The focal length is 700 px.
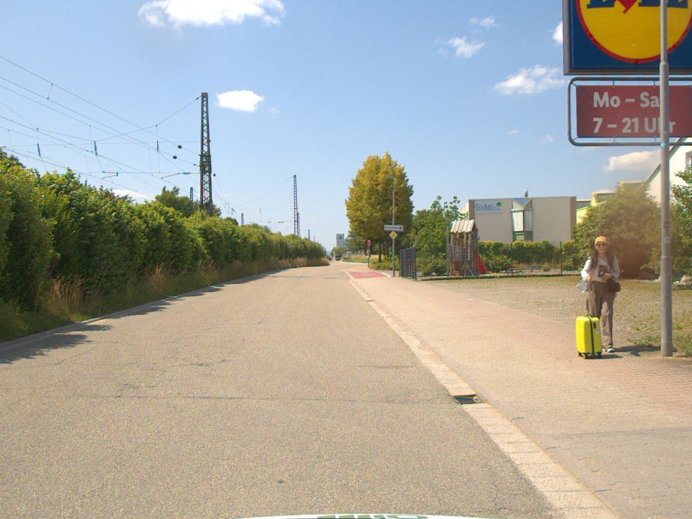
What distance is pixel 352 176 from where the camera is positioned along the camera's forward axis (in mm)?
74085

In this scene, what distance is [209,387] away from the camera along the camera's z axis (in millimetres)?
7943

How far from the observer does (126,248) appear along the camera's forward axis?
2186 centimetres

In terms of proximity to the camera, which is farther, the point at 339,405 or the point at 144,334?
the point at 144,334

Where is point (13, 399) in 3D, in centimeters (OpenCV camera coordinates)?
(-344, 139, 719)

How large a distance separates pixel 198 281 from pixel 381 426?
25862 millimetres

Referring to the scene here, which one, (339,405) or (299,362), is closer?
(339,405)

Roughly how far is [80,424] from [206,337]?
6378mm

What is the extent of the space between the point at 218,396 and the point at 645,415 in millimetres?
4248

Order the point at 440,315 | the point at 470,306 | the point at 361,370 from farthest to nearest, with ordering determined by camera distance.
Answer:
the point at 470,306 → the point at 440,315 → the point at 361,370

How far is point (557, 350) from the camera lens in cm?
1025

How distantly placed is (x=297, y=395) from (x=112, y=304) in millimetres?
12753

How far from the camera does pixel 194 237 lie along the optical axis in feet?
113

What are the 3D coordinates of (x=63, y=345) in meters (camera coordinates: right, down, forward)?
(-4.64, 1.35, 11.40)

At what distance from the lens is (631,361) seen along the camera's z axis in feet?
29.9

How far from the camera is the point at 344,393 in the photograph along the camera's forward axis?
7814 millimetres

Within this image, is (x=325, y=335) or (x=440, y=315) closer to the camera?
(x=325, y=335)

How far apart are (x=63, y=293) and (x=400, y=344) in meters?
8.68

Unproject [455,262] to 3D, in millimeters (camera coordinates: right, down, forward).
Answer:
(6979, 185, 44633)

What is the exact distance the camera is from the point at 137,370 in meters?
9.07

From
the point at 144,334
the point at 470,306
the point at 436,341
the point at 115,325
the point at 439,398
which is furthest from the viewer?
the point at 470,306

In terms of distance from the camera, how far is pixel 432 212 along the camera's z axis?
69279 millimetres

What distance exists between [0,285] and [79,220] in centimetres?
474
